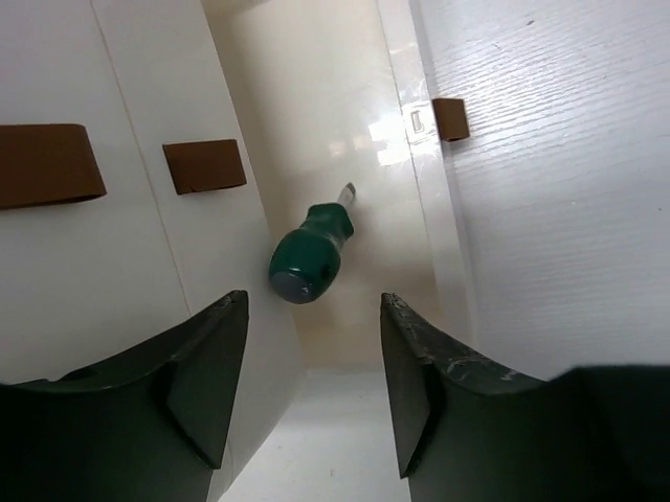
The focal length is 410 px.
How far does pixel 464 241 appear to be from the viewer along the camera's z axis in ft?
0.796

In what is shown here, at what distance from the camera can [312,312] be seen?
1.011 ft

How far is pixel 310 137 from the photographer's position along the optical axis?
0.280 meters

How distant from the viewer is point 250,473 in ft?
1.195

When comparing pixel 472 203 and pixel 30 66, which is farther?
pixel 472 203

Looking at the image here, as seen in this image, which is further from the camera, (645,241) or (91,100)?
(645,241)

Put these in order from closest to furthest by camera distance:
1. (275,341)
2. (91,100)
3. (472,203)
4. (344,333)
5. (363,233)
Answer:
(91,100), (275,341), (472,203), (363,233), (344,333)

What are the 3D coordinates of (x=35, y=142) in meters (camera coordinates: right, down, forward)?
(-0.079, -0.030, 0.109)

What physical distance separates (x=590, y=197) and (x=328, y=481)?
28.6 cm

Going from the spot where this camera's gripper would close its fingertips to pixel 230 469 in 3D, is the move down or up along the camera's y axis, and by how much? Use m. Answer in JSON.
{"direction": "down", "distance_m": 0.070}

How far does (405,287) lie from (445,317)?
0.261 feet

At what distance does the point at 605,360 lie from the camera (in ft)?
0.809

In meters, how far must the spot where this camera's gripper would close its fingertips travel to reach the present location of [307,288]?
0.042

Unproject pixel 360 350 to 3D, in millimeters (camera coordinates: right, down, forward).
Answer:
(20, 58, 248)

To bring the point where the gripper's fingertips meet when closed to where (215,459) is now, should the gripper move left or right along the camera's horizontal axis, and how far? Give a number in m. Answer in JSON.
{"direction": "left", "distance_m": 0.025}

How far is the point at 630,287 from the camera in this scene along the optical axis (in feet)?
0.768

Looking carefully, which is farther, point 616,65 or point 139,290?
point 616,65

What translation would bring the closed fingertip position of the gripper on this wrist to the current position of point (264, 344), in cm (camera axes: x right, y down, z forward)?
(-2.5, 2.7, 5.3)

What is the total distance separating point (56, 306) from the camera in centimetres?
11.2

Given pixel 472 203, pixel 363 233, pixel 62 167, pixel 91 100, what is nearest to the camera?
pixel 62 167

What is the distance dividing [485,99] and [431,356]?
20.3 cm

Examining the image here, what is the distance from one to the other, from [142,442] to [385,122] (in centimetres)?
23.6

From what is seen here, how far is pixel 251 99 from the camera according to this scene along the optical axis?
288 millimetres

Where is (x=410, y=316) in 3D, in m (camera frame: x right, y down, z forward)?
(0.024, 0.017, 0.117)

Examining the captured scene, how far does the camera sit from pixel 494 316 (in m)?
0.264

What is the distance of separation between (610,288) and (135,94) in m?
0.265

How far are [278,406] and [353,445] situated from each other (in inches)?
5.65
